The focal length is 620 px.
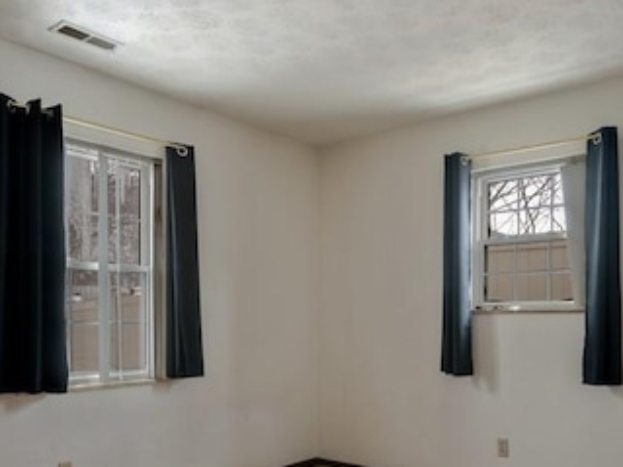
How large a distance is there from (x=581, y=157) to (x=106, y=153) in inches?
112

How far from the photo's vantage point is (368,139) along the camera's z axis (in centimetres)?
490

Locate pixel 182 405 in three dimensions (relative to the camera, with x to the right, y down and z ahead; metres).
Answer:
(-0.83, 1.13, 4.01)

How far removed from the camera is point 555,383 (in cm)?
360

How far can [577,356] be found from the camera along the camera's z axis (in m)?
3.53

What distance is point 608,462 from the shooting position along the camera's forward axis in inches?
130

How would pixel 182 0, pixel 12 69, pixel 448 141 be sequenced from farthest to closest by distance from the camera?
pixel 448 141, pixel 12 69, pixel 182 0

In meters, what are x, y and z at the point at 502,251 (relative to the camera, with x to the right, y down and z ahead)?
(1.30, 0.12, 4.06)

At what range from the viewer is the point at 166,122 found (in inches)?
166

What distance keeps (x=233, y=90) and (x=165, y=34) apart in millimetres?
796

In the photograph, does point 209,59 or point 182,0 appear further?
point 209,59

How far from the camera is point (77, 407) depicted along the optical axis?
11.6ft

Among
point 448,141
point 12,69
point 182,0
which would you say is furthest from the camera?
point 448,141

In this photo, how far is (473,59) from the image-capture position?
346cm

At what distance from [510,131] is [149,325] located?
264cm

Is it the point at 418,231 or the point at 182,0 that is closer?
the point at 182,0

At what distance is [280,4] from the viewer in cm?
298

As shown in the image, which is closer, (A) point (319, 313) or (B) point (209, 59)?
(B) point (209, 59)

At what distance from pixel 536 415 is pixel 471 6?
2.38 metres

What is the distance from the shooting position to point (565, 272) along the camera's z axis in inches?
147

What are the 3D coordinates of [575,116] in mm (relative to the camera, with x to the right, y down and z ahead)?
(1620, -709, 3750)

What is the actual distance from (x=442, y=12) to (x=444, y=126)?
1.51 m

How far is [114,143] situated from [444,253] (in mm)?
2153
